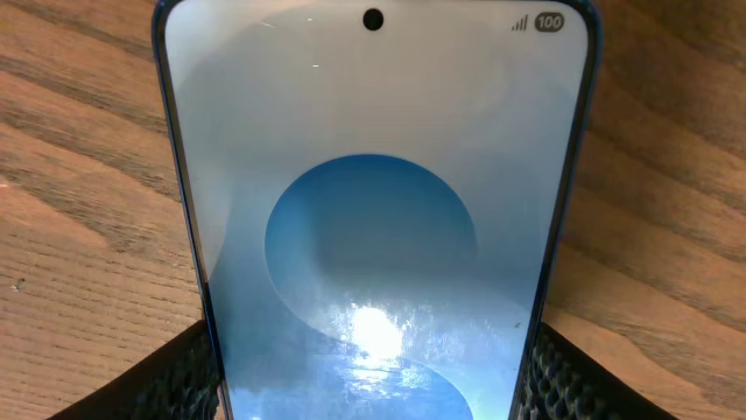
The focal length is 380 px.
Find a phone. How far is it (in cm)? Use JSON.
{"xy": [377, 118], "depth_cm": 6.6}
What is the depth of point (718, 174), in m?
0.080
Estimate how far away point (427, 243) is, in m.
0.075
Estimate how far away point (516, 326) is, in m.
0.084
